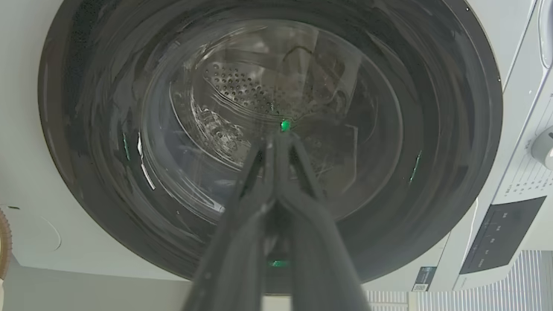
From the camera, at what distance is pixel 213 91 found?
45.3 cm

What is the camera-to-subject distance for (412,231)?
1.527ft

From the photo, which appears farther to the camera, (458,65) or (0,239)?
(0,239)

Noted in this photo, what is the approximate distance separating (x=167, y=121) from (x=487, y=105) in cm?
36.1

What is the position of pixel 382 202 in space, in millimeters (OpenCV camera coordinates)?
(135, 59, 467)

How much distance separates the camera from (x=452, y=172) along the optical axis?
0.408 meters

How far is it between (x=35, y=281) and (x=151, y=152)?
1.564ft

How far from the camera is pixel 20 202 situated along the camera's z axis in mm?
555

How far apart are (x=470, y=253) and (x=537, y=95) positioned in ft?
0.883

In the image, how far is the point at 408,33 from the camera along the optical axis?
33.0 cm

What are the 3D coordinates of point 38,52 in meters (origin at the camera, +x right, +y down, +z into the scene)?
(-0.264, -0.114, 0.396)

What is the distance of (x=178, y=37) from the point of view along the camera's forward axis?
1.201ft

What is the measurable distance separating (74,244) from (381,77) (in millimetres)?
539

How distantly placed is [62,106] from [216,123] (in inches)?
6.96

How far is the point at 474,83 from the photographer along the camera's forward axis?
1.123 feet

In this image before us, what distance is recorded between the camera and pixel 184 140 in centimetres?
49.1

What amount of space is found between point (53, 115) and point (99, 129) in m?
0.049

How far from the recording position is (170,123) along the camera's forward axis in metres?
0.460

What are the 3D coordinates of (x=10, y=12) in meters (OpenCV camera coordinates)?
(-0.282, -0.151, 0.371)

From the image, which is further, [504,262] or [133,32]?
[504,262]
